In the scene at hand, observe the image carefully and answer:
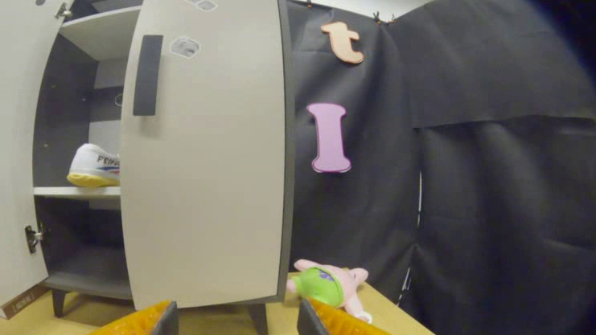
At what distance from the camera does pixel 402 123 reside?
1068mm

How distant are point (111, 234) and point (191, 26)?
59.7 cm

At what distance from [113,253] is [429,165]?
1159 mm

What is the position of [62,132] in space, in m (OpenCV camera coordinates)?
(-0.524, -0.121, 0.406)

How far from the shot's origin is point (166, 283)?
32.4cm

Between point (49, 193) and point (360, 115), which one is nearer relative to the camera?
point (49, 193)

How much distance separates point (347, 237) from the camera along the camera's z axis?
0.993 metres

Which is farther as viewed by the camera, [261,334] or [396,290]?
[396,290]

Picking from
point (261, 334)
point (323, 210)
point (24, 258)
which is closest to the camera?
point (24, 258)

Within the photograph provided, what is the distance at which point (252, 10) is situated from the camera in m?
0.405

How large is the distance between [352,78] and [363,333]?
1103mm

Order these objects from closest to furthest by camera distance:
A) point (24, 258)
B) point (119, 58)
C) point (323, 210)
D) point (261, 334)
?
point (24, 258), point (261, 334), point (119, 58), point (323, 210)

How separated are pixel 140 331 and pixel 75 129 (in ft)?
2.154

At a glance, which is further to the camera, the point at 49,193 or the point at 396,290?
the point at 396,290

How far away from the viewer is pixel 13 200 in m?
0.215

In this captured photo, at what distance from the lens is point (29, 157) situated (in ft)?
0.886

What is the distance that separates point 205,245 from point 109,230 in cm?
38.0

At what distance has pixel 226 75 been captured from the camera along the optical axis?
0.381 m

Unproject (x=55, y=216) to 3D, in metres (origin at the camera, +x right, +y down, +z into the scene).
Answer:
(-0.490, 0.096, 0.344)

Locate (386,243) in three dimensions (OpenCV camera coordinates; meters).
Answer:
(0.400, 0.348, 1.035)

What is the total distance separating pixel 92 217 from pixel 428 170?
121.8 cm

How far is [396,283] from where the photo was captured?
1.042m

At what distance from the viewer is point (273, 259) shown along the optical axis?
0.405 m
